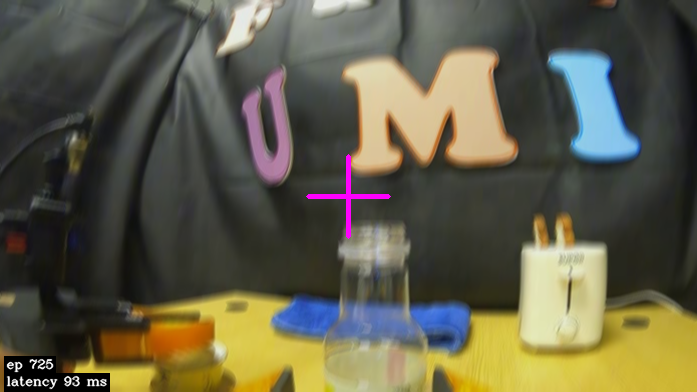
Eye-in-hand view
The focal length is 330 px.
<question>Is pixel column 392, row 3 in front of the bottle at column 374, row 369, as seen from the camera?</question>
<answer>No.</answer>
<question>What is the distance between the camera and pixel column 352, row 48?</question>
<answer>768 millimetres, roughly.</answer>
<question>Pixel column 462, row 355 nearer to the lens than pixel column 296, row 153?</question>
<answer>Yes.</answer>
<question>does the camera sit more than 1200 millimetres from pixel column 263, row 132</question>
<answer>No.</answer>
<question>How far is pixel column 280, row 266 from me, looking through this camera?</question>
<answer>Around 811 millimetres.</answer>
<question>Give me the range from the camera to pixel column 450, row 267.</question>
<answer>Looks like 599 millimetres.</answer>
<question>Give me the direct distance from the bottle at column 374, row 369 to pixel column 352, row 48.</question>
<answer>I'd say 834 millimetres.</answer>
